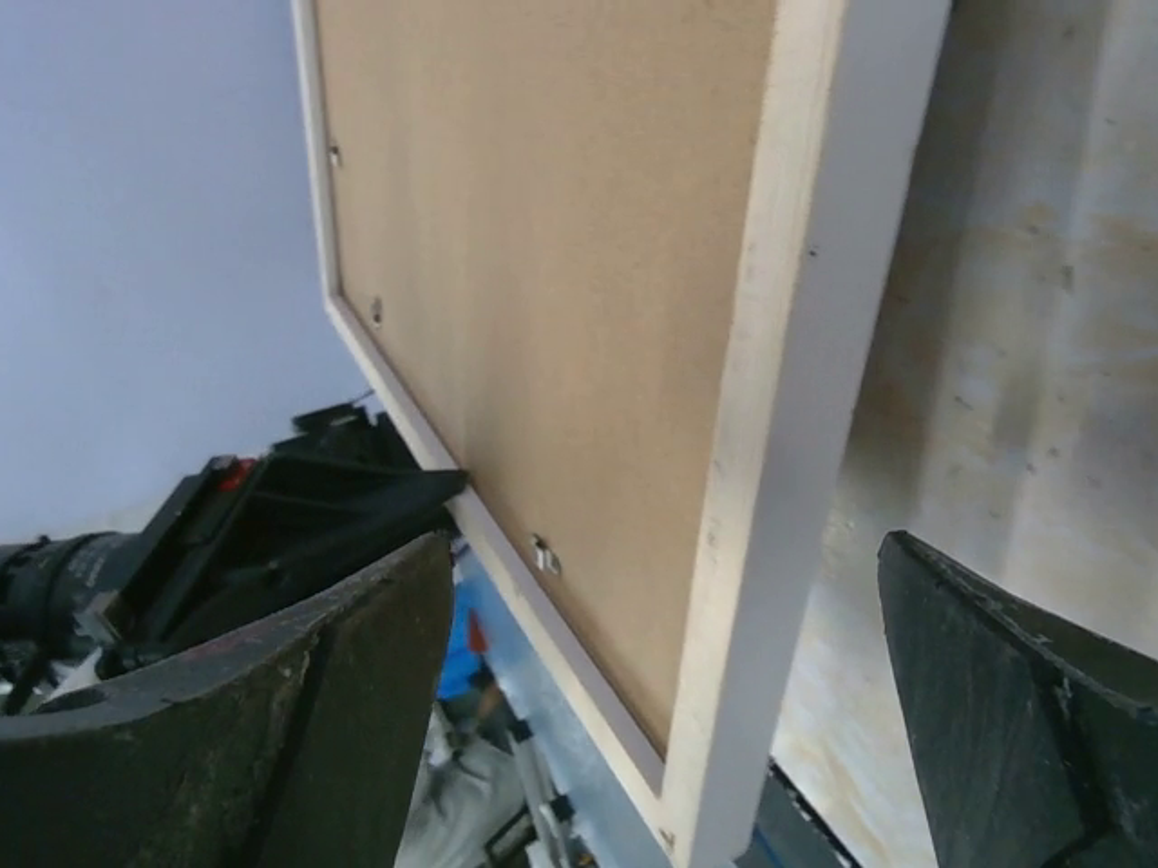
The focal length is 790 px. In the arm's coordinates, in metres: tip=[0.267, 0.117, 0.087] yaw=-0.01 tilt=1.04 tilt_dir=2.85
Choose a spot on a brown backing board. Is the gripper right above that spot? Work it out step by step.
Brown backing board: pixel (541, 122)
Going straight down, the gripper lands at: (718, 525)
Offset right in the picture ~ -0.121 m
Offset up in the picture ~ 0.048 m
Picture right, in the arm's axes = (cos(yaw), sin(yaw)) = (cos(-0.01), sin(-0.01)) = (1.000, -0.010)
Picture up, in the arm's axes = (-sin(yaw), cos(yaw)) = (0.010, 1.000)
Move = offset right * picture right + offset up * picture up = -0.121 * (1.000, -0.010) + 0.048 * (0.010, 1.000) = (-0.121, 0.049) m
Goal = tip + move = (0.267, 0.117) + (-0.121, 0.049) = (0.146, 0.166) m
Length of the move = sqrt((-0.121)**2 + 0.049**2) = 0.131 m
Lined up (within 0.02 m)? 0.131 >= 0.02, so no
